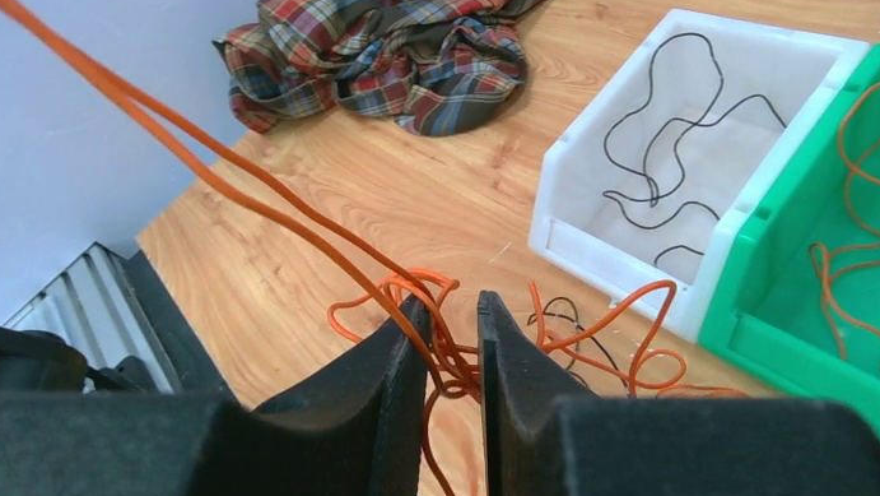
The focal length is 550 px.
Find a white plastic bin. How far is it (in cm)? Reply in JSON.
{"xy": [788, 65], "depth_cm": 31.9}
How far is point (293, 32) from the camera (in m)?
0.522
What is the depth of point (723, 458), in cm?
3.1
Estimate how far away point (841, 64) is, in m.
0.288
